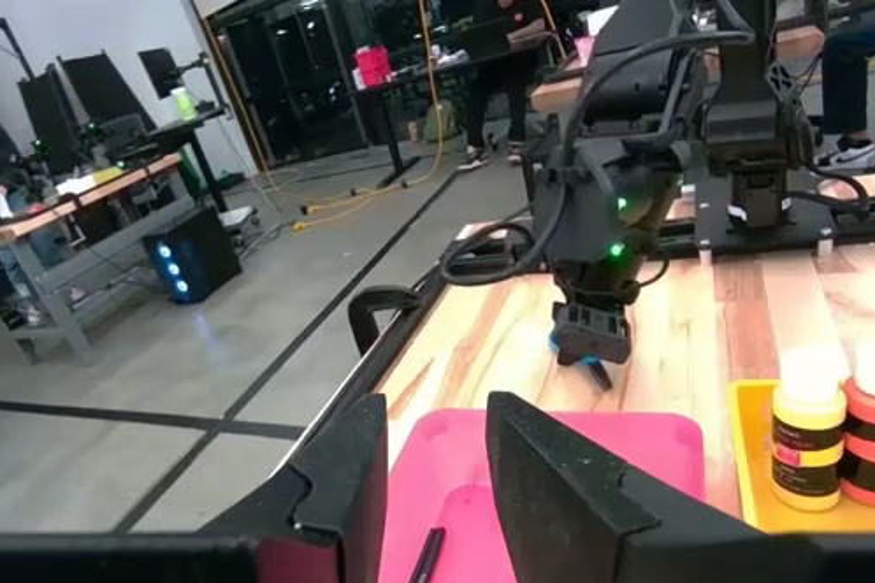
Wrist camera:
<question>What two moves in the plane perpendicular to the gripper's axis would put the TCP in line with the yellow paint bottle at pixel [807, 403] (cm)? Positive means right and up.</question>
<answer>[21.5, -9.1]</answer>
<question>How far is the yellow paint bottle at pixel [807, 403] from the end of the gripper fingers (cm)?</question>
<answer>29.3</answer>
